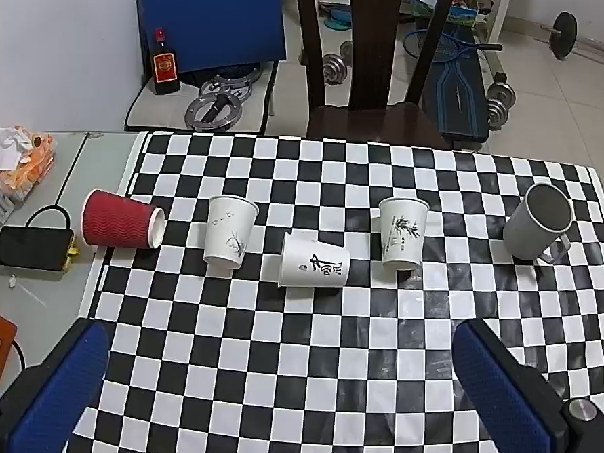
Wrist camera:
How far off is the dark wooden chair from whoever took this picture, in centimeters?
104.9
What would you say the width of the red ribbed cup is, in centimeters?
7.2
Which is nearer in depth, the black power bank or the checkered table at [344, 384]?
checkered table
